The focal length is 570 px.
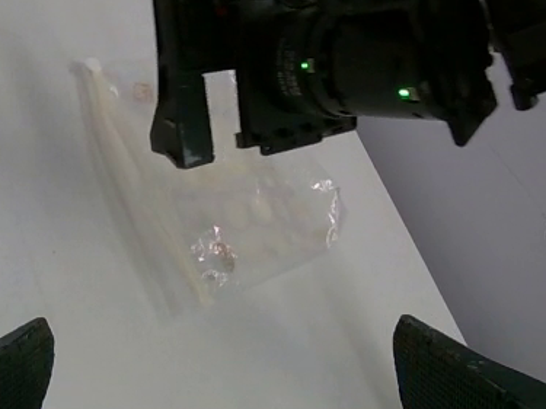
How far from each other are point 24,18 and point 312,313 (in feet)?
1.287

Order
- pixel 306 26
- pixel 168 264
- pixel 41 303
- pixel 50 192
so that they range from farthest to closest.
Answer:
pixel 168 264
pixel 50 192
pixel 41 303
pixel 306 26

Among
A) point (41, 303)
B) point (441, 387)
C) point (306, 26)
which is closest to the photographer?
point (441, 387)

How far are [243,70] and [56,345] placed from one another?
215 mm

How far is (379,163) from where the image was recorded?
3.237 feet

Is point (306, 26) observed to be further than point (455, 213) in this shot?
No

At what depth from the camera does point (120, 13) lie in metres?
0.622

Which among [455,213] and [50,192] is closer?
[50,192]

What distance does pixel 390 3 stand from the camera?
0.783 ft

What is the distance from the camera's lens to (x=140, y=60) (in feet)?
1.961

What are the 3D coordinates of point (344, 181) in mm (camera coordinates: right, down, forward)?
(96, -32, 808)

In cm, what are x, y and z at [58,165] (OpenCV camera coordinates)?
(-17.1, -3.2, 44.3)

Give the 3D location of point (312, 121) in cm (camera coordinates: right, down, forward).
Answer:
(2.1, -4.7, 33.1)

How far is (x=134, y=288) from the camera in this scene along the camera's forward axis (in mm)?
433

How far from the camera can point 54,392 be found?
1.124 feet

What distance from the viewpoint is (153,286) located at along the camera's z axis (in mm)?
448

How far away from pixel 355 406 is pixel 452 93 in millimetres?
397

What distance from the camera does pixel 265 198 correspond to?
0.625 metres

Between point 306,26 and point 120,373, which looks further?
point 120,373

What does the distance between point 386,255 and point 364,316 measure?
145mm

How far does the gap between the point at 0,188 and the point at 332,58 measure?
0.257m

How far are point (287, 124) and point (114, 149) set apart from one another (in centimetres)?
23.0

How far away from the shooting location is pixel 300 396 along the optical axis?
509 millimetres
